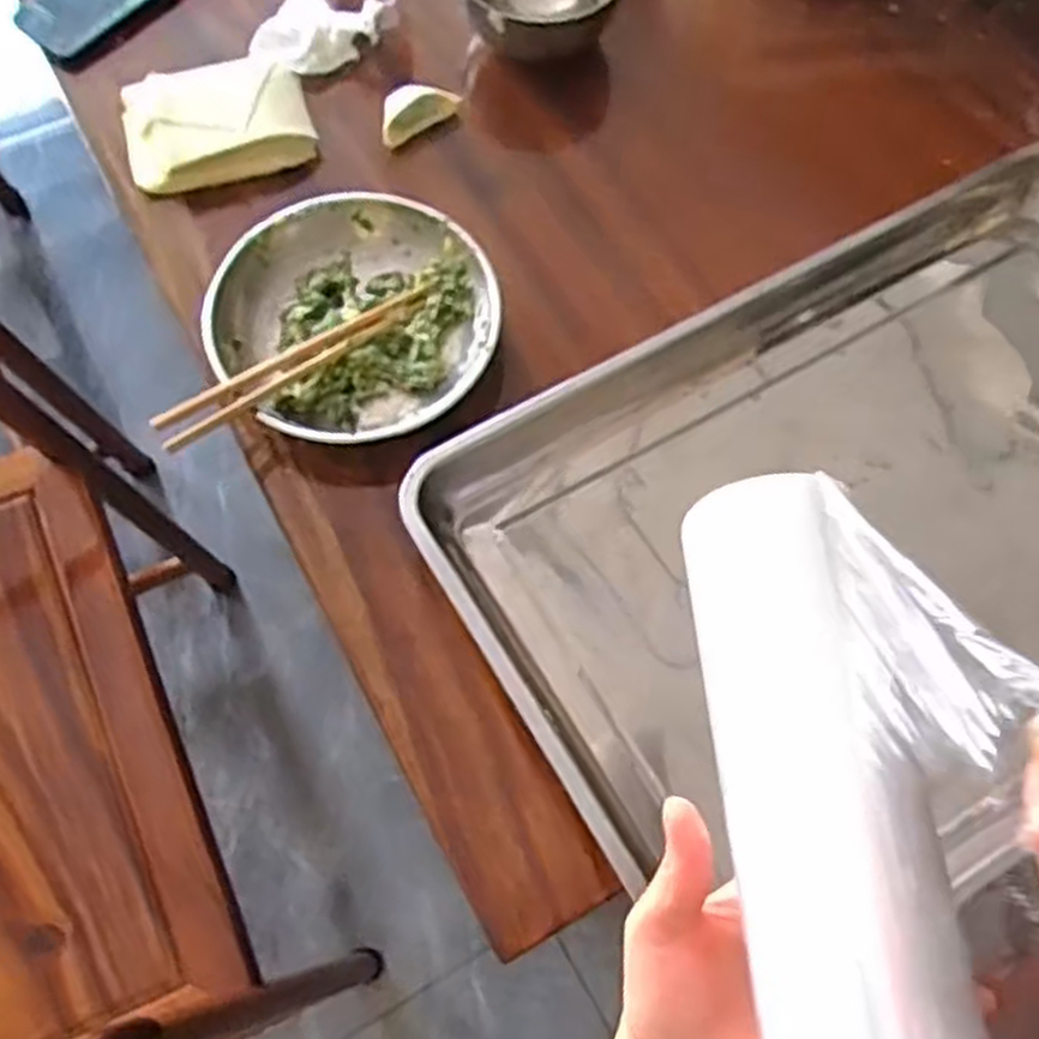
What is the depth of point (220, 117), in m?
0.691
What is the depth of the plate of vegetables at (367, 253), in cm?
64.2
